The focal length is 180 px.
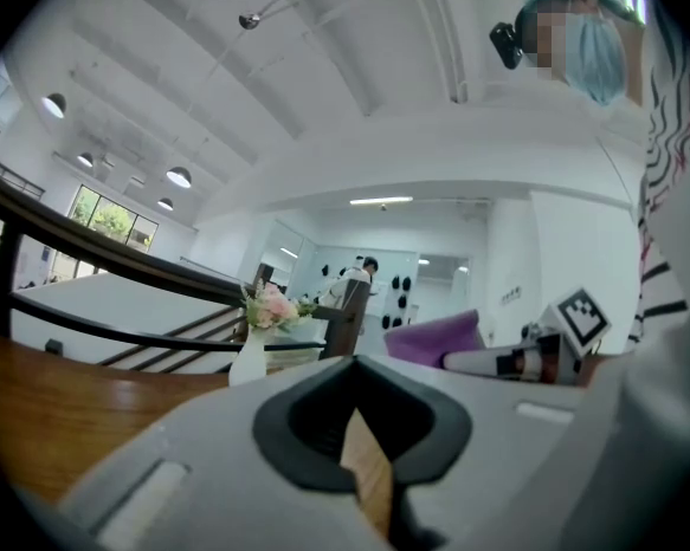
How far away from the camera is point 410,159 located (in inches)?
57.91

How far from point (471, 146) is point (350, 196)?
1.339 meters

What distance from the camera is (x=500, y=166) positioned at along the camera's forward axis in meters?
1.047

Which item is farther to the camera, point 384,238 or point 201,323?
point 384,238

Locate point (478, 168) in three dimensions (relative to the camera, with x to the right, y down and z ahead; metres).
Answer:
(1.113, -0.889, 1.132)

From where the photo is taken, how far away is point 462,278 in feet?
10.116

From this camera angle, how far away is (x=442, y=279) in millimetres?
3365

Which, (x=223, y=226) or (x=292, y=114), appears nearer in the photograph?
(x=292, y=114)

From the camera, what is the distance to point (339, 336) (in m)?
1.359

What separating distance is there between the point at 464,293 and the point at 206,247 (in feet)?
19.535

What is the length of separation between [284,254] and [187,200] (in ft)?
12.897

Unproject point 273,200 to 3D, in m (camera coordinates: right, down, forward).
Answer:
(-1.062, -1.115, 2.440)

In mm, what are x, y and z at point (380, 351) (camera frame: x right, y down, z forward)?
(683, 1489, 3292)

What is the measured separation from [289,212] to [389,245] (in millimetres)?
2276

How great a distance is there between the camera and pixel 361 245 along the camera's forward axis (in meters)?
3.861

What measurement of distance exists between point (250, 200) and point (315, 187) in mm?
1640

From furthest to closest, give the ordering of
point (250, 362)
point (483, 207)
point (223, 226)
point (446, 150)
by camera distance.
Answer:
point (223, 226), point (483, 207), point (446, 150), point (250, 362)

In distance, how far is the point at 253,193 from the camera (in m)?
2.914

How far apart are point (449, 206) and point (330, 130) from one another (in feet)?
8.776

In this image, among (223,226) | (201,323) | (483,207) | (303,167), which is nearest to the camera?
(201,323)

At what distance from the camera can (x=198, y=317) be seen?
1583 mm

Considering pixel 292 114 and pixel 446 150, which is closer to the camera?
pixel 446 150

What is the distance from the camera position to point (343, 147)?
6.673ft
